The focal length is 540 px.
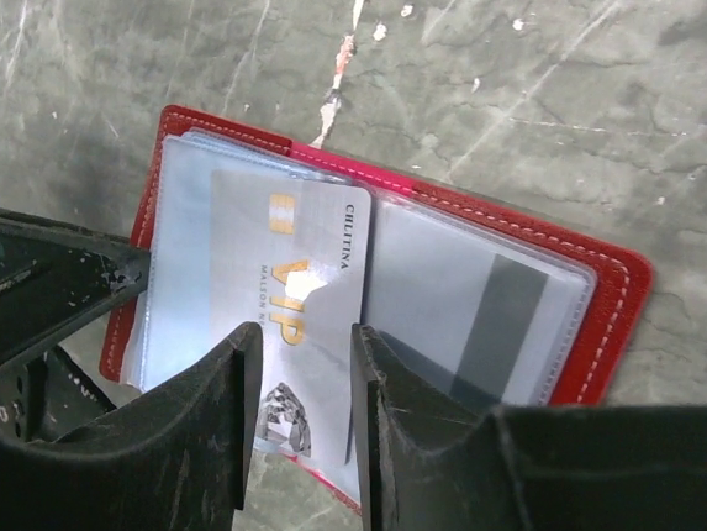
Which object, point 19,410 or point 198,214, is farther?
point 19,410

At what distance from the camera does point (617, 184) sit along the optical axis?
4.54 inches

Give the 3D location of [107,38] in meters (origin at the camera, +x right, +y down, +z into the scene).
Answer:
(-0.097, -0.089, 0.206)

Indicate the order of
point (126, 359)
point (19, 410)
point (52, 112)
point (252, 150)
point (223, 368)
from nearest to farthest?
point (223, 368)
point (252, 150)
point (126, 359)
point (52, 112)
point (19, 410)

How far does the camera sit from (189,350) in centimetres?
18.3

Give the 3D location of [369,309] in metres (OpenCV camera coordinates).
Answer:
(0.004, 0.012, 0.150)

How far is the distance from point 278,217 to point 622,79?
95mm

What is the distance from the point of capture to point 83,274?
17.6cm

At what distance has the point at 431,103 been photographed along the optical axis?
0.445 feet

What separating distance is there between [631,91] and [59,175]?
0.238 m

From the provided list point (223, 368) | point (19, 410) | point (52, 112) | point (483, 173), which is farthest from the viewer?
point (19, 410)

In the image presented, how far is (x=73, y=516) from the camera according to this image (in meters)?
0.046

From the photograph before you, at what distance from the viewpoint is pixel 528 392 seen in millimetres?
127

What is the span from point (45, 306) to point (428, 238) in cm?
12.8

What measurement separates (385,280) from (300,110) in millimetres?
57

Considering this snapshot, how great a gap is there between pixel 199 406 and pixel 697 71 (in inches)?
4.33

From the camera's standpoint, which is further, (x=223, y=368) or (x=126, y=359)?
(x=126, y=359)

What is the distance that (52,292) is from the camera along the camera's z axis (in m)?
0.172

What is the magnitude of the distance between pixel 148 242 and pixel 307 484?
10.3cm

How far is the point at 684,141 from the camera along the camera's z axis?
4.23 inches

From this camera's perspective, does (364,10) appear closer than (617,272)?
No

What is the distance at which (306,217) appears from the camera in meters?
0.155

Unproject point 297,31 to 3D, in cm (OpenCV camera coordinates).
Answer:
(-1.6, -6.8, 15.5)
